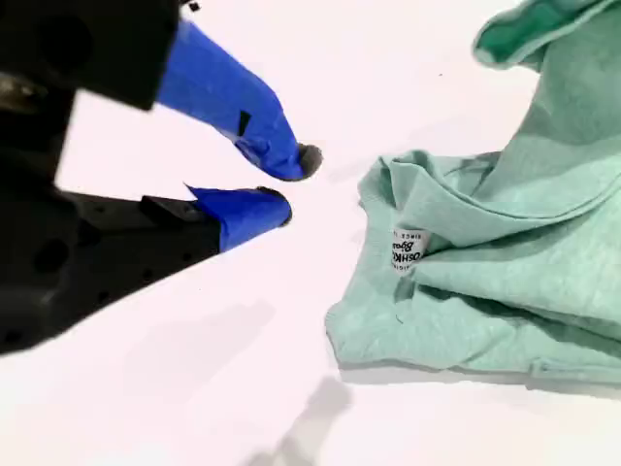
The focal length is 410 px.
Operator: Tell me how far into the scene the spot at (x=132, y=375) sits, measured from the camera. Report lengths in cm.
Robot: 22.0
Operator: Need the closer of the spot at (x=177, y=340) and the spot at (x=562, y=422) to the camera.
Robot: spot at (x=562, y=422)
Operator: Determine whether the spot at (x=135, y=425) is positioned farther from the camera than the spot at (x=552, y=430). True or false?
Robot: true
